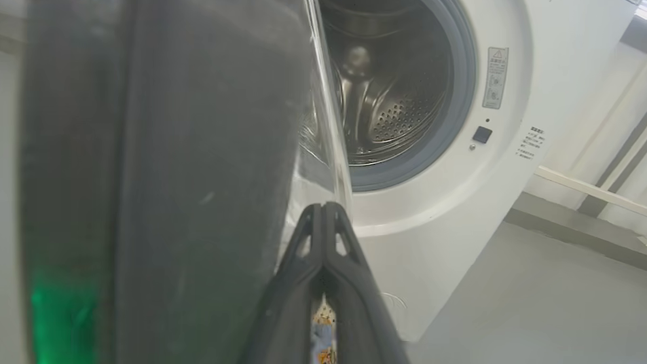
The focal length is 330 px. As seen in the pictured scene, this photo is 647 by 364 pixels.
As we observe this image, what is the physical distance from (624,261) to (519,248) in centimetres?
51.2

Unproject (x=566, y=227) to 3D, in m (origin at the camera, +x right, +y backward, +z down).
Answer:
(0.942, -1.285, 0.179)

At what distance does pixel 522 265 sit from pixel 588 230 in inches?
18.90

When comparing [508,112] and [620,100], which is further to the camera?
[620,100]

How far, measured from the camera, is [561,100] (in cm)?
41.6

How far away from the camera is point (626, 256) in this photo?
4.115 feet

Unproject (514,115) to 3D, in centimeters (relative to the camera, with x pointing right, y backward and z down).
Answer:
(25.8, -44.0, -8.9)

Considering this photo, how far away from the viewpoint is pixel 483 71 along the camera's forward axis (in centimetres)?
42.1

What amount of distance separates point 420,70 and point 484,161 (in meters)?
0.164

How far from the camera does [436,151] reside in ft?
1.581

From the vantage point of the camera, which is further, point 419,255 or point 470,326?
point 470,326

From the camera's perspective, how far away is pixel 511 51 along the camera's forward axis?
0.401 metres

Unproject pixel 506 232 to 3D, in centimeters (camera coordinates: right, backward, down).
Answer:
(66.5, -121.9, 18.4)

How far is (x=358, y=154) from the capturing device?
0.525m

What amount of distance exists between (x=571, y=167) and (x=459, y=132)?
1137 millimetres

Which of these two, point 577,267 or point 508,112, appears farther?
point 577,267

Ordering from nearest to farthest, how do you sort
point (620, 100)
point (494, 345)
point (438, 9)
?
point (438, 9) < point (494, 345) < point (620, 100)

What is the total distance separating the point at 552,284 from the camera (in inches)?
40.14

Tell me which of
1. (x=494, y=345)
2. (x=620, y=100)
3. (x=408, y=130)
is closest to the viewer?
(x=408, y=130)

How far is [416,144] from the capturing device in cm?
49.0

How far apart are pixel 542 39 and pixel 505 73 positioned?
5.5 centimetres

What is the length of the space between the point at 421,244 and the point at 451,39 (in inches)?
12.31

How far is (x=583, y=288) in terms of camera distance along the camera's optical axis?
3.435 feet
